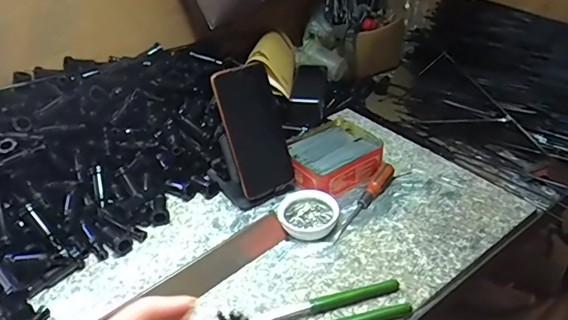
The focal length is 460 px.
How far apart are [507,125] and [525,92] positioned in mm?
96

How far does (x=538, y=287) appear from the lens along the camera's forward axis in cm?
92.0

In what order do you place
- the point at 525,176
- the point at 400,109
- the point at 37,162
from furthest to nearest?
1. the point at 400,109
2. the point at 525,176
3. the point at 37,162

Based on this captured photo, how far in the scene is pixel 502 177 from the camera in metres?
0.67

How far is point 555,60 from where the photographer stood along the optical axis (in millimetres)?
732

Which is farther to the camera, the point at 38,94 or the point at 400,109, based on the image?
the point at 400,109

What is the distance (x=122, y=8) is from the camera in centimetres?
78.0

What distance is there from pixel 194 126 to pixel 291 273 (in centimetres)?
30.0

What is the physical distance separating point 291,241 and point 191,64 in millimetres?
417

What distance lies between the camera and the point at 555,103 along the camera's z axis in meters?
0.70

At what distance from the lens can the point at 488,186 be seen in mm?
634

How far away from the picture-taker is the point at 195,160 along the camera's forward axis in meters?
0.68

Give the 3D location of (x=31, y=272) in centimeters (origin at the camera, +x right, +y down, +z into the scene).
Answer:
(-28.6, 12.7, 51.7)

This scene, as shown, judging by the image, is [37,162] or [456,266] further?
[37,162]

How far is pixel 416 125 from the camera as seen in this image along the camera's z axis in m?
0.81

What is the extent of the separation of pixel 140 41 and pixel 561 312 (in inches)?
36.96

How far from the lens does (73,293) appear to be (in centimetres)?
52.5

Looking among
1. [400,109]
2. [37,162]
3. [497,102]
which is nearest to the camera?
[37,162]

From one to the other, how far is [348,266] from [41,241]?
368 mm

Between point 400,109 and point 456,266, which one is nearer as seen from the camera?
point 456,266

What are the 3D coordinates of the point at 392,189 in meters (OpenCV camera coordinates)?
(0.153, 0.042, 0.641)

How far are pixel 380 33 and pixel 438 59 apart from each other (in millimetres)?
135

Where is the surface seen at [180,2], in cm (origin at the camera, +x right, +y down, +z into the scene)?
(-18.3, -27.9, 80.8)
